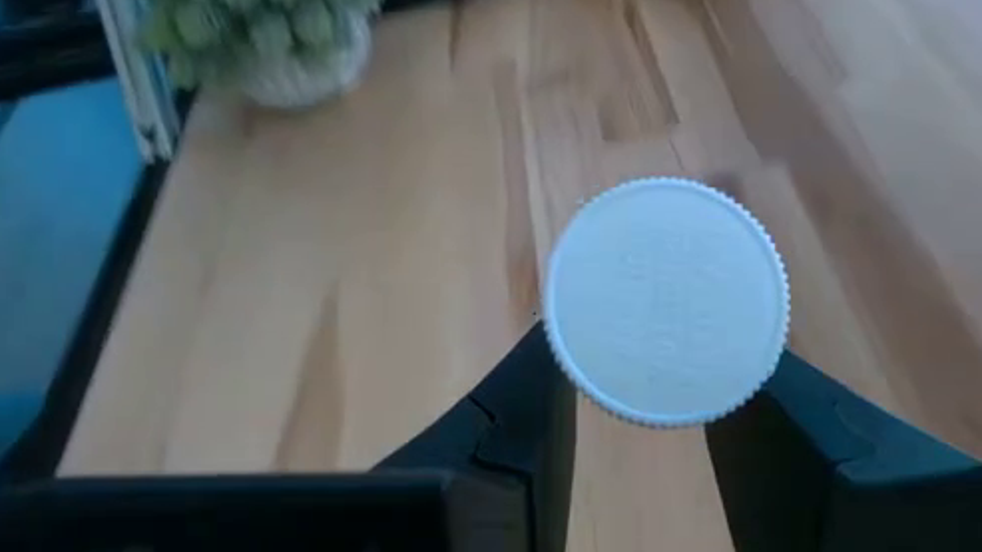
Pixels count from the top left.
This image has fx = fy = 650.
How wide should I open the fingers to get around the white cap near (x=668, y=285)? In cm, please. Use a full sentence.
The white cap near (x=668, y=285) measures 2.5 cm across.
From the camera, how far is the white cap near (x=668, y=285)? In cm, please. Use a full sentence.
Looking through the camera, the white cap near (x=668, y=285) is about 6.7 cm away.
